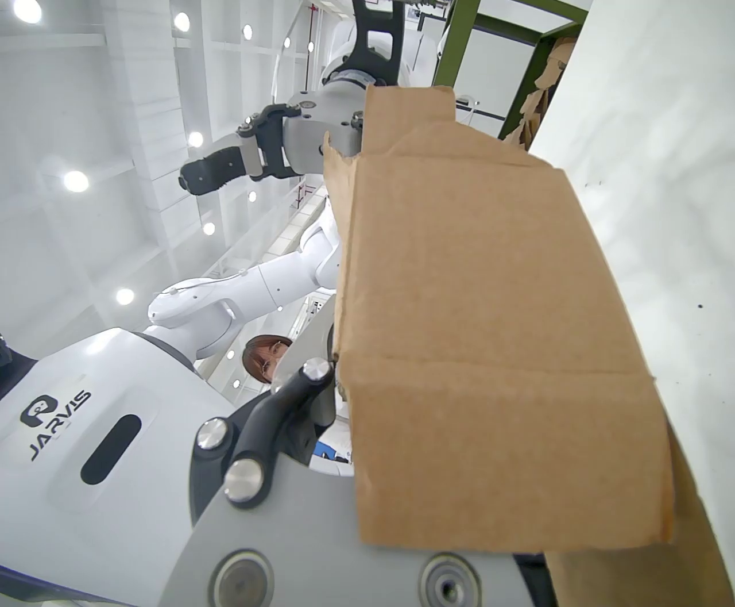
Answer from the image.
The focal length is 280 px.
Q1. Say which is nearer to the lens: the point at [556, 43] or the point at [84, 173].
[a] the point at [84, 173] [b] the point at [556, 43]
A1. b

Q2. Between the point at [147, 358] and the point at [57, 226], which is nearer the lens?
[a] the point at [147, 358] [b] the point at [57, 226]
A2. a

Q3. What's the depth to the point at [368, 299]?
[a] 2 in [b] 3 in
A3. b

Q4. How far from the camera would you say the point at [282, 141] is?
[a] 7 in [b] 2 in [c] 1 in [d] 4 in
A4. a

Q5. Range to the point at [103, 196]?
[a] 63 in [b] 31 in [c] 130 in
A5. c

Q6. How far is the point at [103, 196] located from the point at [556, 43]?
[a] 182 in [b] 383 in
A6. a

